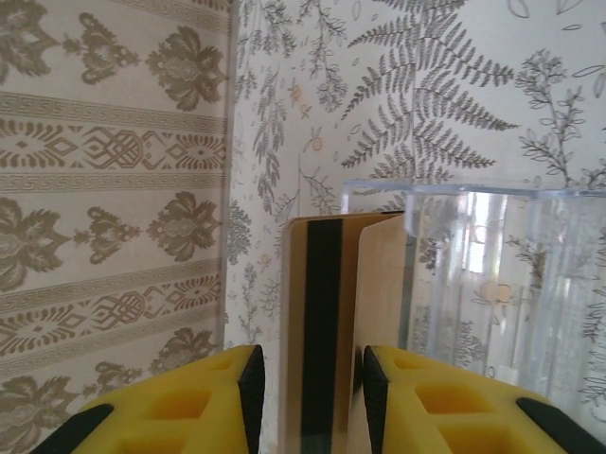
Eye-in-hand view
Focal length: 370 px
Please report the distance between the lens and the surface at column 32, row 328. Round it.
Approximately 0.28 m
What depth does the camera see the surface at column 440, row 305 at? Round it.
Approximately 0.20 m
Distance of the surface at column 242, row 150 relative to the surface at column 577, row 99? Round it.
Approximately 0.23 m
